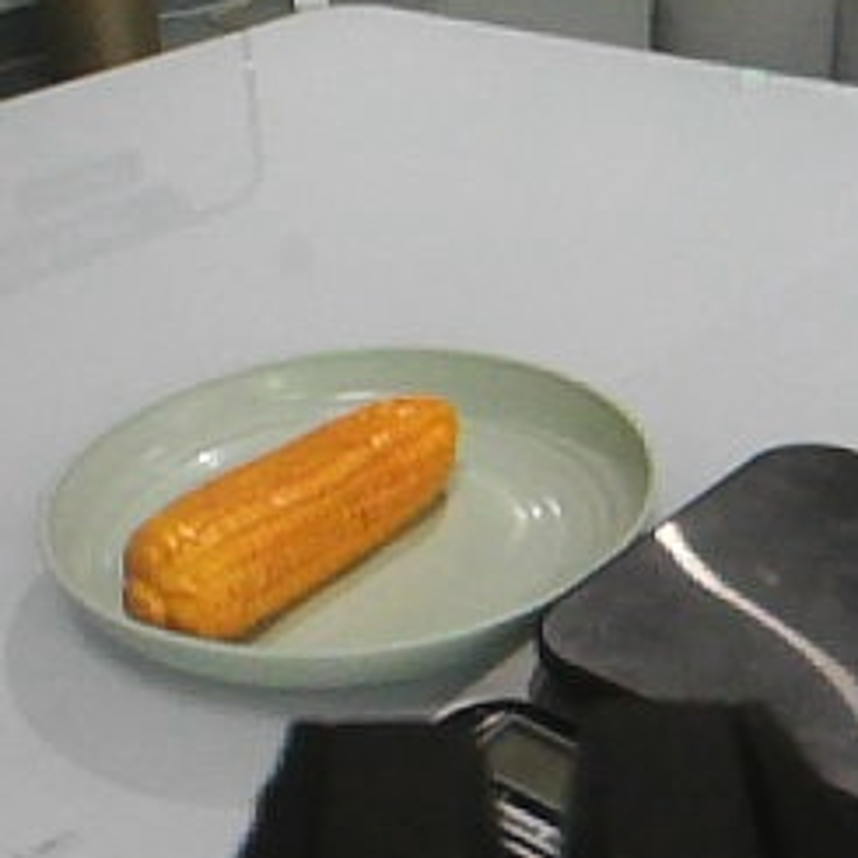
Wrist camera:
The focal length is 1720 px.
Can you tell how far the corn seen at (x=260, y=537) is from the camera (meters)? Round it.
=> Around 0.51 meters.
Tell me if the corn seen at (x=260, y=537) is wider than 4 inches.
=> No
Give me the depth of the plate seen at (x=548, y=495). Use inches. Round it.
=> The camera is 23 inches from the plate seen at (x=548, y=495).
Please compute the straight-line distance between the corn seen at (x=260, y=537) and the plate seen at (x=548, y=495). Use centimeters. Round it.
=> Approximately 11 centimeters.
